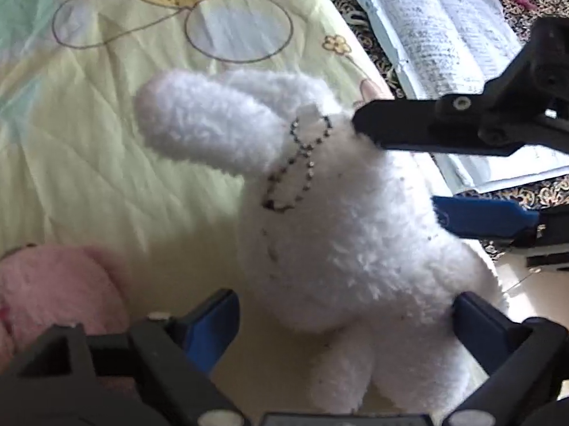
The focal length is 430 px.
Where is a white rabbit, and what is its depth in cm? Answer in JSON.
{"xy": [347, 236], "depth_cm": 12.2}
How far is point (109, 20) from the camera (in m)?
0.21
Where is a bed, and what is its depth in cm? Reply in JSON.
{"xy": [48, 53], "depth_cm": 19.4}
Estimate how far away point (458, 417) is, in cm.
6.2
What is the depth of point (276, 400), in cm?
15.5
